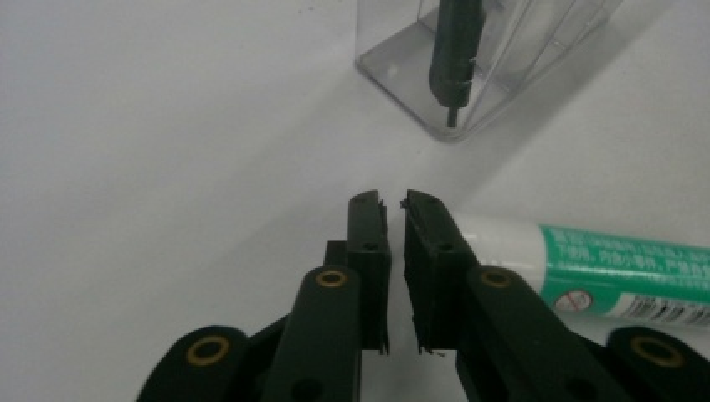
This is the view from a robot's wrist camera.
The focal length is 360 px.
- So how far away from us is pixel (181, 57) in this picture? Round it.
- 16 cm.
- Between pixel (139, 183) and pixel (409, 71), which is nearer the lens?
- Pixel (139, 183).
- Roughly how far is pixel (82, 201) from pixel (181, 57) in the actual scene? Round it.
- 7 cm.
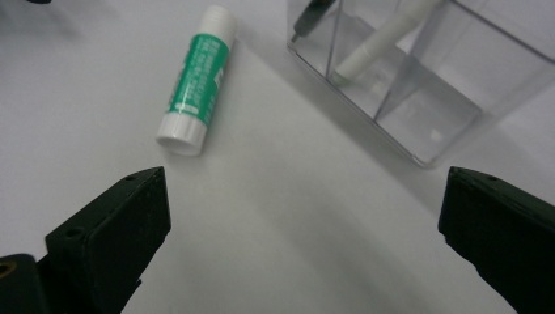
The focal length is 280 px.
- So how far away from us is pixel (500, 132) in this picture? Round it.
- 17 cm.
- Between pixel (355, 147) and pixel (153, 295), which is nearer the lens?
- Pixel (153, 295).
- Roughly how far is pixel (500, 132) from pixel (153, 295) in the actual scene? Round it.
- 21 cm.
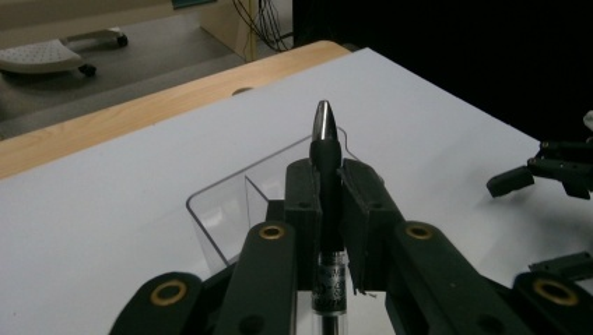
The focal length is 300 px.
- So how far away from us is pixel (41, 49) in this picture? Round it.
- 140 cm.
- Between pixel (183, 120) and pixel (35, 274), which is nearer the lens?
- Pixel (35, 274).
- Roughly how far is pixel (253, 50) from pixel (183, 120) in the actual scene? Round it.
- 140 cm.
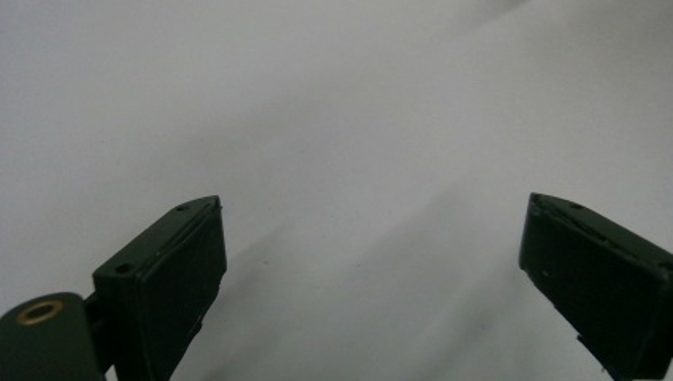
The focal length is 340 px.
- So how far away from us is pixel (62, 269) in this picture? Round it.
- 11 cm.
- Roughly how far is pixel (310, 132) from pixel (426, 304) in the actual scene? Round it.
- 8 cm.
